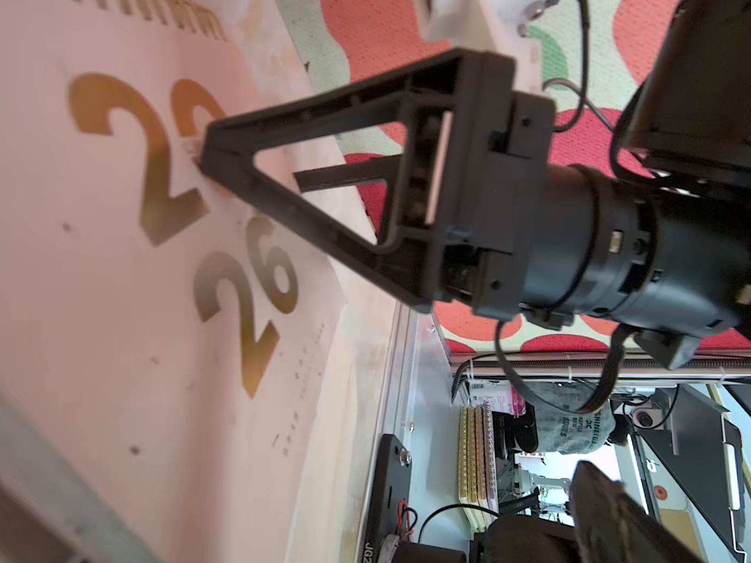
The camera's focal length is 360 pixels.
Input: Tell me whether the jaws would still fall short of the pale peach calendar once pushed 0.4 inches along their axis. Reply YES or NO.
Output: YES
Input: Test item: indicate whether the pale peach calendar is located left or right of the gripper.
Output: left
